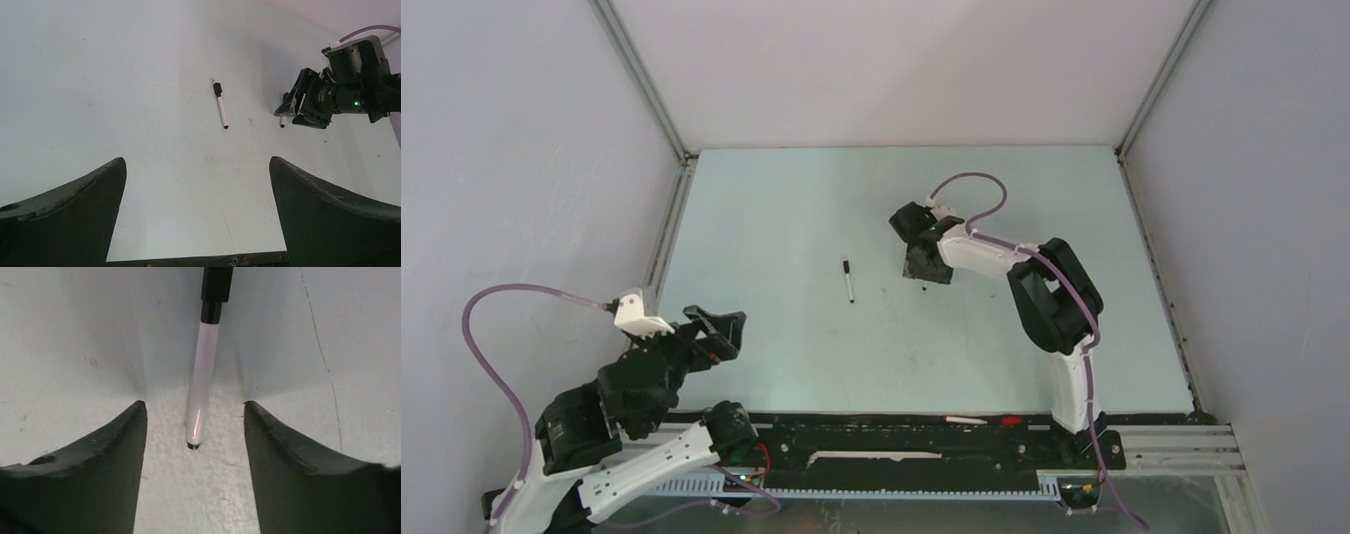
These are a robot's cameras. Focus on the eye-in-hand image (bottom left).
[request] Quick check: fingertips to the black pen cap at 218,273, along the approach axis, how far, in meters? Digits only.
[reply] 0.028
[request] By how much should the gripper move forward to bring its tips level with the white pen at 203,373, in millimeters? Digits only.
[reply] 14
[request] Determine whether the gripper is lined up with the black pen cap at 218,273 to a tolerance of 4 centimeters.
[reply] nope
